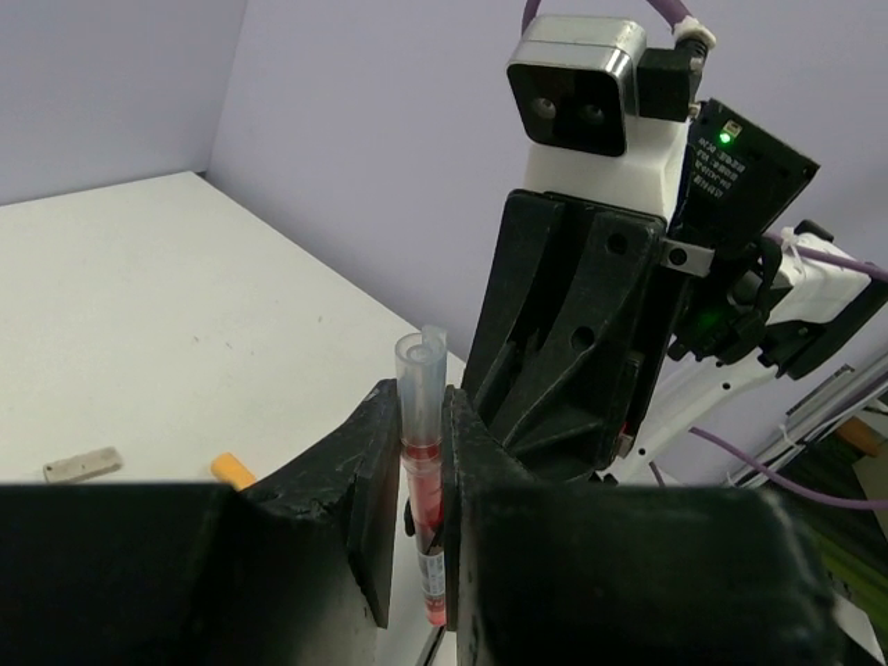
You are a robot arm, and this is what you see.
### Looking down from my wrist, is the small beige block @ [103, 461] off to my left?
Yes

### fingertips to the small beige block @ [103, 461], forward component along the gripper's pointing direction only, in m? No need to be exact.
0.13 m

